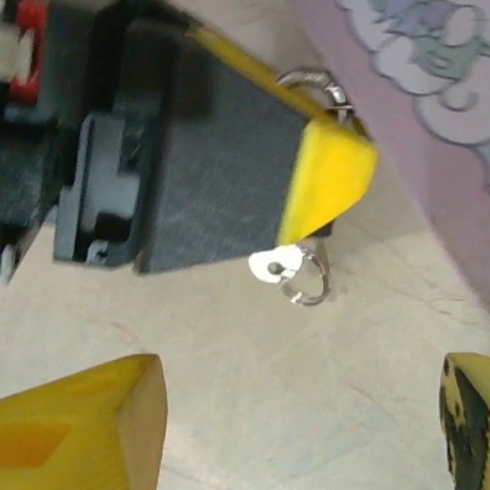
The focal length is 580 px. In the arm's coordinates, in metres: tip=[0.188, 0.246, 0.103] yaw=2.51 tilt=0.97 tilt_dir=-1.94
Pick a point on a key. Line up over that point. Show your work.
Key: pixel (272, 266)
Going straight down, the gripper lands at: (408, 416)
Error right in the picture ≈ -0.041 m
Error up in the picture ≈ 0.047 m
Picture right, in the arm's axes = (cos(yaw), sin(yaw)) = (cos(2.51), sin(2.51)) = (-0.807, 0.590)
Picture up, in the arm's axes = (-sin(yaw), cos(yaw)) = (-0.590, -0.807)
Move = error right × picture right + error up × picture up = -0.041 × (-0.807, 0.590) + 0.047 × (-0.590, -0.807) = (0.005, -0.062) m
Goal = tip + move = (0.188, 0.246) + (0.005, -0.062) = (0.193, 0.184) m
Length of the move = √(0.005² + (-0.062)²) = 0.062 m
Lined up before the move (within 0.02 m)? 0.062 ≥ 0.02, so no
